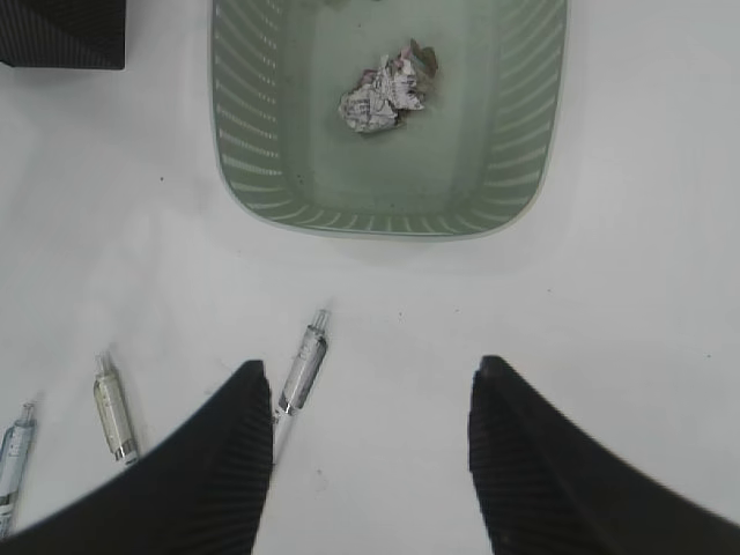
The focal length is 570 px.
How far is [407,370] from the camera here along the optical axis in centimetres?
34.2

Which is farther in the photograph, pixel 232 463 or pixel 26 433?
pixel 26 433

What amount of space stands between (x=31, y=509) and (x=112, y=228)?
180 millimetres

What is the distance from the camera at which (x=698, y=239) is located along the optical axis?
334 mm

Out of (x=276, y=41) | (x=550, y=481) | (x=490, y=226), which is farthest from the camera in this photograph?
(x=276, y=41)

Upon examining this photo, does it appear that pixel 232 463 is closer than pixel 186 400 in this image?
Yes

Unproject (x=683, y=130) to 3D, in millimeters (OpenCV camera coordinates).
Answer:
(181, -73, 333)

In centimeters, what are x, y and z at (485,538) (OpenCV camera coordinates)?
(6.7, 16.9, 34.1)

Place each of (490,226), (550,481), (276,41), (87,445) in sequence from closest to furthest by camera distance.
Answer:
1. (550,481)
2. (490,226)
3. (276,41)
4. (87,445)

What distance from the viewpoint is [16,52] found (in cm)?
31.8

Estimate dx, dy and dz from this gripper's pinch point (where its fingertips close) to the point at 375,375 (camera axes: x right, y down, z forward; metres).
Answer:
(0.003, 0.047, 0.221)

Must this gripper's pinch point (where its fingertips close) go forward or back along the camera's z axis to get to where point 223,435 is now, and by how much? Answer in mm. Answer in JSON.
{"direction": "back", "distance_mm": 35}

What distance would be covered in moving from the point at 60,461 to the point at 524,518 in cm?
35.0

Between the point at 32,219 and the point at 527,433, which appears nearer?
the point at 527,433

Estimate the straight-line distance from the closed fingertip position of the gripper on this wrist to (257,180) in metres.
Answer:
0.190

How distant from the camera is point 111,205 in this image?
34.6 centimetres

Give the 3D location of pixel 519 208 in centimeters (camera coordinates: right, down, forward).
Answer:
(6.5, -2.0, 25.1)

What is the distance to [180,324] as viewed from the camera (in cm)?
34.6

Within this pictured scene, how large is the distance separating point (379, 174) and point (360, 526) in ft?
0.696

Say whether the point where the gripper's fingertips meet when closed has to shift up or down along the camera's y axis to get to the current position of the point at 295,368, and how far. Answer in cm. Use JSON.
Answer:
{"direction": "down", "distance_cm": 4.2}

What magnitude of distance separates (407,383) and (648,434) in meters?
0.144

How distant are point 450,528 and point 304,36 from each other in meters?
0.305

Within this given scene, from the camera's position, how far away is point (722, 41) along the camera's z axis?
13.02 inches

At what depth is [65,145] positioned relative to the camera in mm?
346

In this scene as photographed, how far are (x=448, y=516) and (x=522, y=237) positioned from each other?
173mm

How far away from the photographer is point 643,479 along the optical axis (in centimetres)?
7.5

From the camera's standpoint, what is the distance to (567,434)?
0.086 meters
